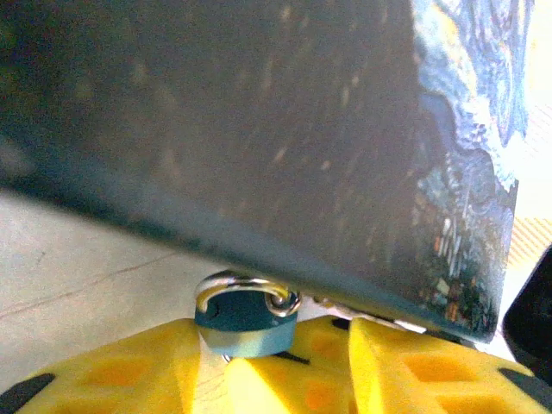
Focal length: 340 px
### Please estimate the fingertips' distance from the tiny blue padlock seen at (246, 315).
about 1.5cm

